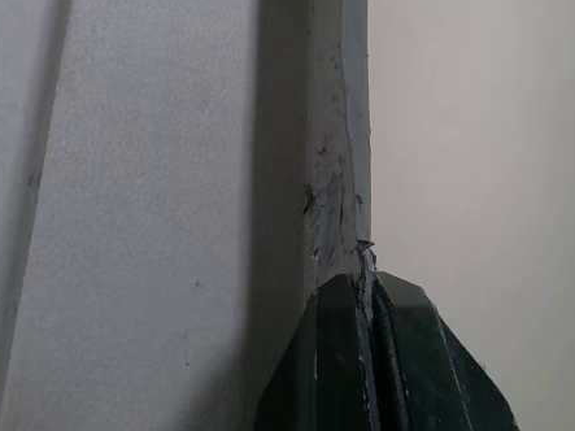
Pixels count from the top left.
The camera's distance to the point at (366, 314) comes out to 7.7 centimeters.
The estimated depth of the case at pixel (160, 258) from the camera is 10.4 centimeters.
Looking through the camera, the point at (153, 273) is about 10.2 centimeters away.
The nearer to the camera, of the point at (134, 49) and the point at (358, 365), is the point at (358, 365).
From the lens, the point at (248, 57) is about 12.5 centimeters away.
